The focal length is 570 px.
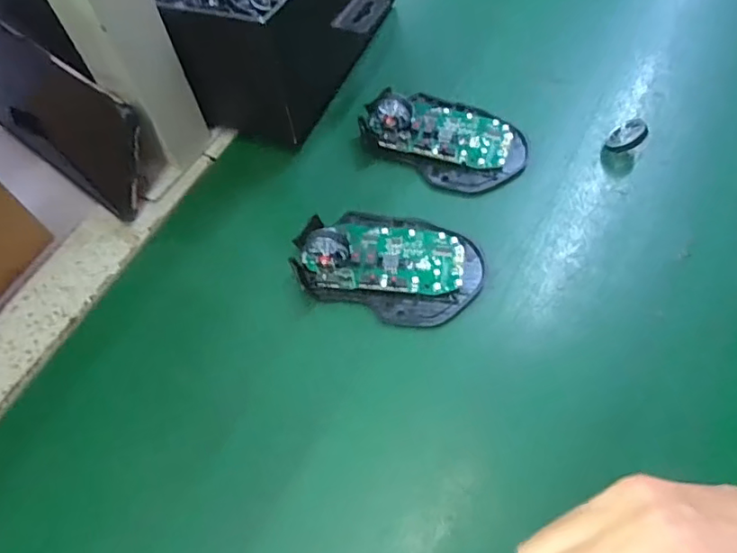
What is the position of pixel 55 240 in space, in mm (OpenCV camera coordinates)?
(-213, -24, 389)

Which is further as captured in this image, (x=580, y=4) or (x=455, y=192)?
(x=580, y=4)

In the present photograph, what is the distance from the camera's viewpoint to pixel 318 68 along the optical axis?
17.74 inches

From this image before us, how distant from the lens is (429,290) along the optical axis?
1.130 feet

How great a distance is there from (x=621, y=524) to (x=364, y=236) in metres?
0.231

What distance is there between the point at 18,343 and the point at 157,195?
0.427 feet

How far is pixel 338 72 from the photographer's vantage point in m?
0.451

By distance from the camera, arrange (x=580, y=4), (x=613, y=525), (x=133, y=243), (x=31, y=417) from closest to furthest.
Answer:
(x=613, y=525) < (x=31, y=417) < (x=133, y=243) < (x=580, y=4)

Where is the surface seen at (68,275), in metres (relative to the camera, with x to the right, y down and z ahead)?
(-0.198, 0.000, 0.376)

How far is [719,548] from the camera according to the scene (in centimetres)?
16.5

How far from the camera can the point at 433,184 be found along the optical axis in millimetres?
398

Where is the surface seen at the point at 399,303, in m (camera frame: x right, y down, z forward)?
(0.019, 0.016, 0.343)

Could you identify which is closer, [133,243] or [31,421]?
[31,421]

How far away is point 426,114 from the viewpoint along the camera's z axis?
1.367 feet

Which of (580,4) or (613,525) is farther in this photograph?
(580,4)

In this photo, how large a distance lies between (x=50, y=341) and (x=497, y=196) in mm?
306

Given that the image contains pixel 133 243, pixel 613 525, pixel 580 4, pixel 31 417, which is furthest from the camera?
pixel 580 4

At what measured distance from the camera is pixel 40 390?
344mm

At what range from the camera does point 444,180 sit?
396mm

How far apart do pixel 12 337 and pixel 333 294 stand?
203 mm

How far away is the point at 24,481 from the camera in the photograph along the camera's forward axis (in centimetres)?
34.2

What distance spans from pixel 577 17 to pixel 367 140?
0.250m

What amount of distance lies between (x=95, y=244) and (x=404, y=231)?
210mm
